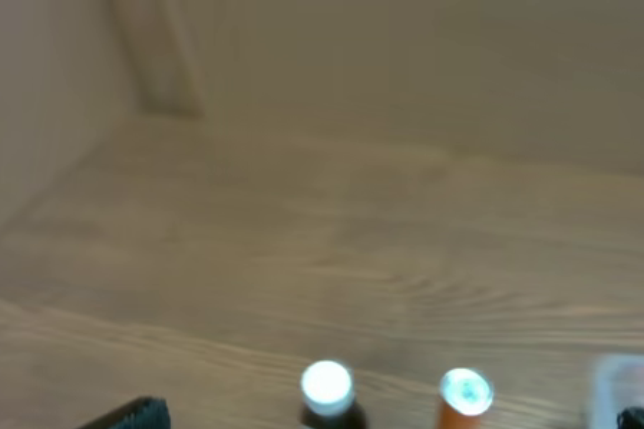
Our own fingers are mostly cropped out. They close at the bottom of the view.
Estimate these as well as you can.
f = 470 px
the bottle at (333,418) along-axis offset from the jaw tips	6.2 in
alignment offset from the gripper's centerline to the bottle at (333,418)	left by 1.5 in / down by 6.1 in
